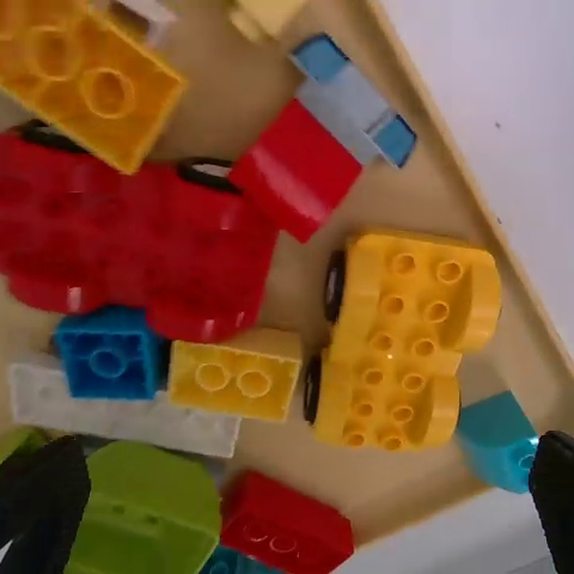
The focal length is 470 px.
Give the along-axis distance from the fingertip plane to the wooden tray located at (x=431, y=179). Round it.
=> about 4 inches
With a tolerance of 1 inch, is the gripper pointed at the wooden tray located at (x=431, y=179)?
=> no
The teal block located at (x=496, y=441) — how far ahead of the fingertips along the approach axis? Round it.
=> about 3 inches
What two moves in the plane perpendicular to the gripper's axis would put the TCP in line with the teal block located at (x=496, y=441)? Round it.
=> right by 3 inches, down by 3 inches
